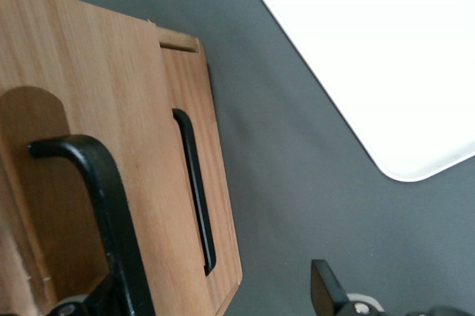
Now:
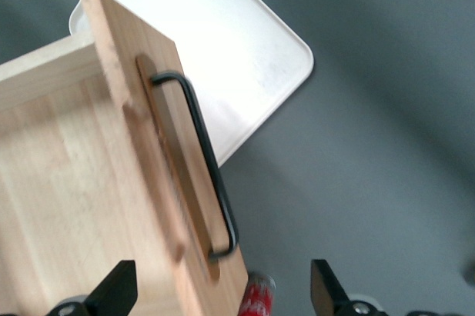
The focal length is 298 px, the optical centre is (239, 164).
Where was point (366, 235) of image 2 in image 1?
out of view
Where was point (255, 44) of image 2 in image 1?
out of view
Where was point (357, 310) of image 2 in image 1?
on the gripper
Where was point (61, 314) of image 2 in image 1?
on the gripper
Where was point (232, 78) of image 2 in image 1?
out of view
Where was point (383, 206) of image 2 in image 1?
out of view
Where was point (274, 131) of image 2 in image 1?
out of view
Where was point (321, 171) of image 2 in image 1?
out of view
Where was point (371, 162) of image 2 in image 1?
out of view
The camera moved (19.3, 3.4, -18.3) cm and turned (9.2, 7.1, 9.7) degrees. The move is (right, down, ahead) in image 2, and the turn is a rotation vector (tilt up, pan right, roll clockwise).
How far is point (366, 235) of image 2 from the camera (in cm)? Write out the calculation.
Match in image 1: out of view, so can't triangulate
Depth by eye: about 49.3 cm
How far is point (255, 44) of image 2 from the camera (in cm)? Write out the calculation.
Match in image 1: out of view, so can't triangulate
Depth by eye: about 47.9 cm
